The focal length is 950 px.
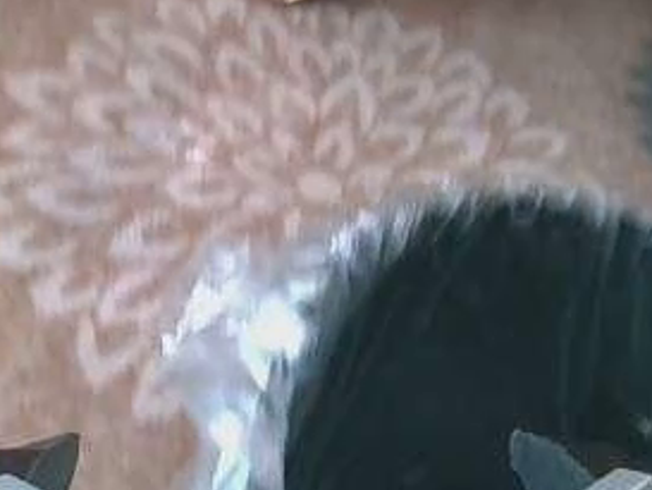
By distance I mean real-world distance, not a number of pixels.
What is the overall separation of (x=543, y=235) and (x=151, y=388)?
0.941ft

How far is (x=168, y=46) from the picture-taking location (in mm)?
723

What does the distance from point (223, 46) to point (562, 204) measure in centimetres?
45.8

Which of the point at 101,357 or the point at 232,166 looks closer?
the point at 101,357

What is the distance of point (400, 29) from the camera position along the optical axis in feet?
2.66

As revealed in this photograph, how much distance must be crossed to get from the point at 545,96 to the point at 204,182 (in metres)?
0.32

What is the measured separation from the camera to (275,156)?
68.0 centimetres

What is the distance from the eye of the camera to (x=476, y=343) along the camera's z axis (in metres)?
0.34

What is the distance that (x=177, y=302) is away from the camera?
58.0 centimetres

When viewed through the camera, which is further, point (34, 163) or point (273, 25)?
point (273, 25)

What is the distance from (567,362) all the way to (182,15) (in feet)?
1.65

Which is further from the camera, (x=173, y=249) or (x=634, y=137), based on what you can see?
(x=634, y=137)

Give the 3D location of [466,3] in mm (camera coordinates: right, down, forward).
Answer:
(127, -218, 863)

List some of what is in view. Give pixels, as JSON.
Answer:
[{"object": "bin", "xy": [629, 438]}]

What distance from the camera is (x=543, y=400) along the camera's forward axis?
358mm

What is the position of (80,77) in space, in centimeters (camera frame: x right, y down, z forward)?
(-18.0, -12.2, 67.7)

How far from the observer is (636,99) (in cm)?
84.0

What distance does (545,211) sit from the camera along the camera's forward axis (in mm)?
326
